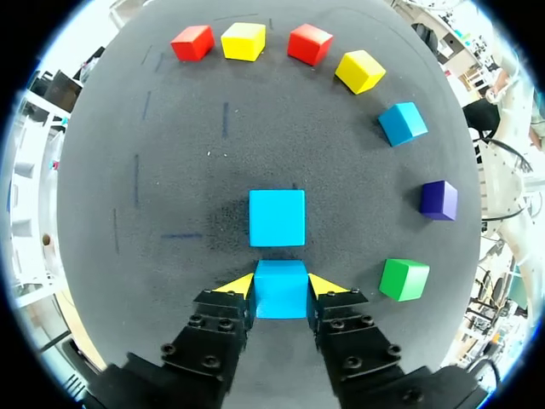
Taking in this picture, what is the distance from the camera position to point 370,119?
0.133 meters

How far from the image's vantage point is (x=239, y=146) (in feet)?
0.405

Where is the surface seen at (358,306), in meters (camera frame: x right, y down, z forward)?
(0.034, 0.043, 0.065)

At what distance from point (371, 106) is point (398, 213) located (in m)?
0.102

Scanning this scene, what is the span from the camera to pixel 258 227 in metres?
0.094

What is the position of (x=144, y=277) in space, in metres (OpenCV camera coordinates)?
(-0.119, 0.060, 0.114)

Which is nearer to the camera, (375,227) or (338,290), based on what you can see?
(338,290)

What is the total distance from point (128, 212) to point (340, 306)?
0.556ft

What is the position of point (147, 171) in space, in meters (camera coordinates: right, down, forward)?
(-0.110, -0.030, 0.116)

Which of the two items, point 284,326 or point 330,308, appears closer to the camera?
point 330,308

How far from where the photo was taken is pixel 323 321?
0.062 metres

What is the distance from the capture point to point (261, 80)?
125 millimetres

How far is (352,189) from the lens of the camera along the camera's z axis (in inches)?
5.12

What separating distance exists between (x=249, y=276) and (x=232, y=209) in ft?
0.160

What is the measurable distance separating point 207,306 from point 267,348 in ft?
0.335

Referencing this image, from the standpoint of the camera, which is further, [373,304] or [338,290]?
[373,304]

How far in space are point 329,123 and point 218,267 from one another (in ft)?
0.462

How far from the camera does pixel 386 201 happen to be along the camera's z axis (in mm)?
133

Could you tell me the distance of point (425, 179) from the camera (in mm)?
138

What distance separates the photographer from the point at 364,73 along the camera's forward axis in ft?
0.341

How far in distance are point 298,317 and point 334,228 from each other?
0.068m
